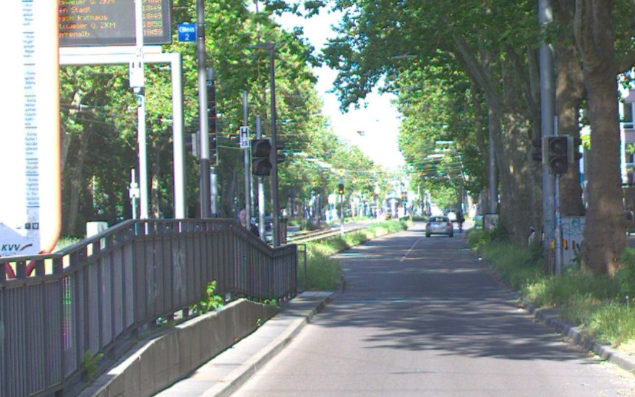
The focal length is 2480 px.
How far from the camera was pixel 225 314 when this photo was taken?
24.6m

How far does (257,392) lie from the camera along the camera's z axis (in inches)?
839

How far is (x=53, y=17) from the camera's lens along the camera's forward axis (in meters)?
16.0

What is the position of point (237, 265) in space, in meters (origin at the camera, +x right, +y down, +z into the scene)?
(-0.88, 0.73, 27.48)

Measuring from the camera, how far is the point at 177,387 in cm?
2029

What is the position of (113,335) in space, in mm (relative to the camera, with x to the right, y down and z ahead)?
(-1453, 974, 17757)

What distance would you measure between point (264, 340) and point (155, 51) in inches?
153

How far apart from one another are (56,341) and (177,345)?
5.26 m

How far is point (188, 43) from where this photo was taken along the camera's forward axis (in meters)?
26.1

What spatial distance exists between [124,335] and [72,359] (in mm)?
2523

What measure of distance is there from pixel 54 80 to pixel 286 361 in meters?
9.98

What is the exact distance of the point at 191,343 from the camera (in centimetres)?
2115

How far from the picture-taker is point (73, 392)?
16205mm

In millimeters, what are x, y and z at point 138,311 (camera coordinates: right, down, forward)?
(-1368, 860, 19059)

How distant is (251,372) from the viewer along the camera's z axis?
22.8 metres

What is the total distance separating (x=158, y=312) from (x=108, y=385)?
309cm

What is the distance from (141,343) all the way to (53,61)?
4015mm

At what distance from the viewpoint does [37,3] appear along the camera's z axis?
15975 mm
